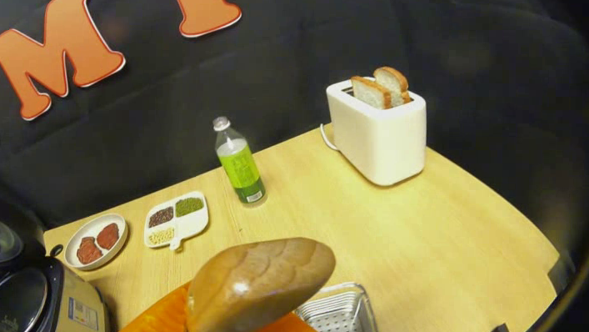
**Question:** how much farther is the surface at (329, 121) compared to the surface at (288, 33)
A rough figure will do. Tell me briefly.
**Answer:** The surface at (329, 121) is farther by 17cm.

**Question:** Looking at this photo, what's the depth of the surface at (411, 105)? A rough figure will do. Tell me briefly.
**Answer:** It's about 39cm away.

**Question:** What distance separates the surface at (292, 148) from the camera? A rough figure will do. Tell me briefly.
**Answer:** It's about 68cm away.

